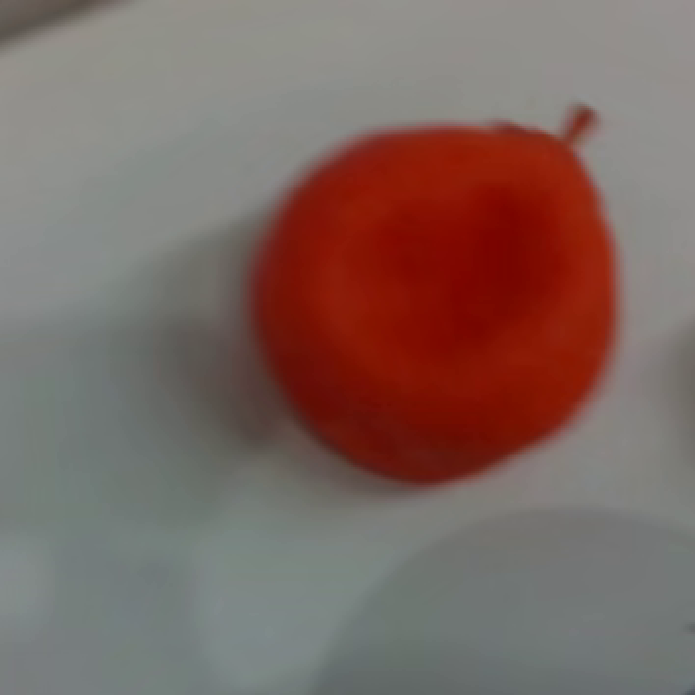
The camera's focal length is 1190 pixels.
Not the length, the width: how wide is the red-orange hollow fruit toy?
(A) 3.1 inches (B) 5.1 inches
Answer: A
